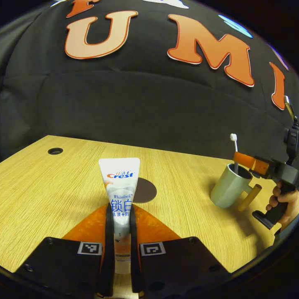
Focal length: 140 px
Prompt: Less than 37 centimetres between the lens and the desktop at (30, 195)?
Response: yes

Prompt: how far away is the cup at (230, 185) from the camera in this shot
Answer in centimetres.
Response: 25 centimetres

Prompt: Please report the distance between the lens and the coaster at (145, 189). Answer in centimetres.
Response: 30 centimetres

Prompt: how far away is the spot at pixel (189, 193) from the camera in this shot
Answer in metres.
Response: 0.31 metres

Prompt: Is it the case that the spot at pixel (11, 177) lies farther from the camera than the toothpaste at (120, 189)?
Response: yes

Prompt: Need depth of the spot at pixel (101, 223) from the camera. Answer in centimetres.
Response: 9 centimetres

